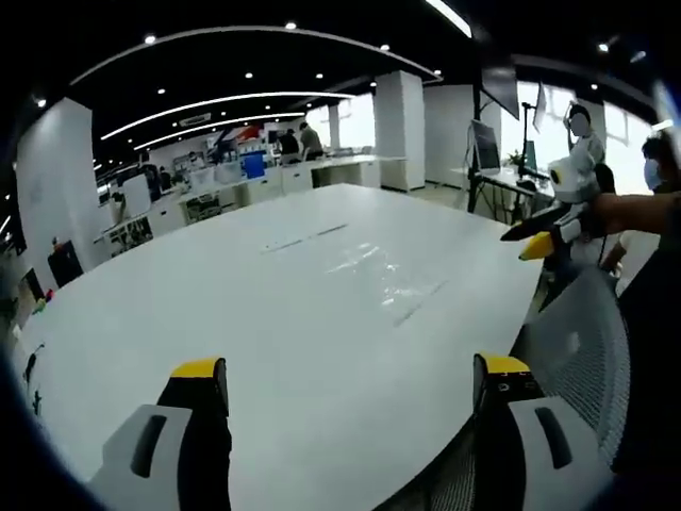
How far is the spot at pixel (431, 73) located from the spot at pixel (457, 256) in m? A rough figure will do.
4.7 m.
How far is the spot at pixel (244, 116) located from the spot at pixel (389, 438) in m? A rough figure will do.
6.9 m.
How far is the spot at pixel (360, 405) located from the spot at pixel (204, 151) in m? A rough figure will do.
6.3 m.
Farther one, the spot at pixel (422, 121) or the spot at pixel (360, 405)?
The spot at pixel (422, 121).
